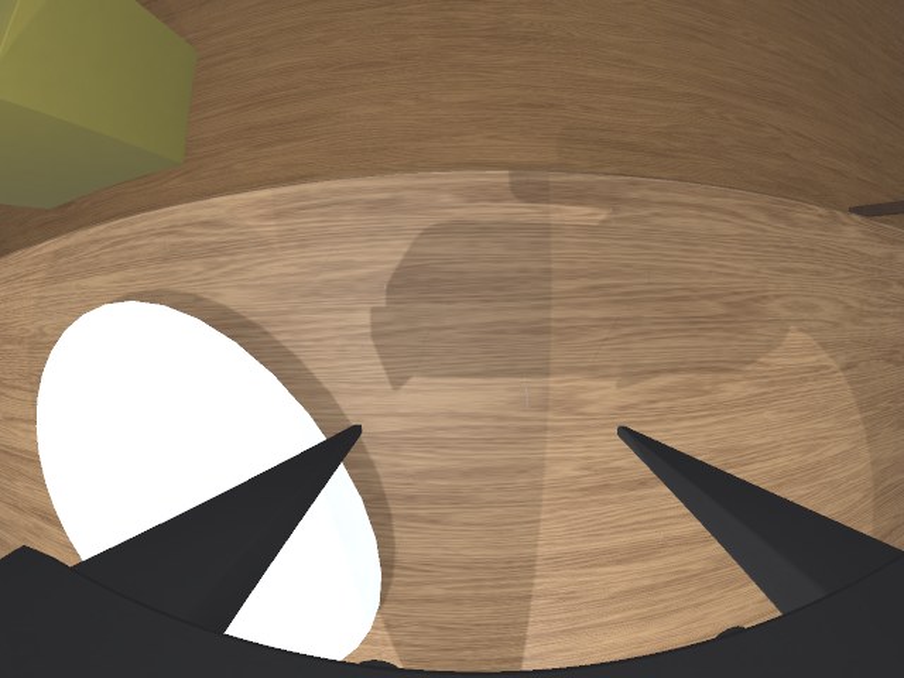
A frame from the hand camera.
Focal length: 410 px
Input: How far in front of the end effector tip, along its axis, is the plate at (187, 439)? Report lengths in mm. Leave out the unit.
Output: 34
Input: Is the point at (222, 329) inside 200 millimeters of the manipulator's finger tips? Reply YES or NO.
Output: YES.
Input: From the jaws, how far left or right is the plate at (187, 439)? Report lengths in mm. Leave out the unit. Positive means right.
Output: -161
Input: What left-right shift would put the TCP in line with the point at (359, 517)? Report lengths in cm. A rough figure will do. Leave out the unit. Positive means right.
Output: -6
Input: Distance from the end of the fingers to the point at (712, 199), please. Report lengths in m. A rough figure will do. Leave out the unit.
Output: 0.16
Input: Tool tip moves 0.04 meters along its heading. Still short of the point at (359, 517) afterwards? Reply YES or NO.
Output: NO.
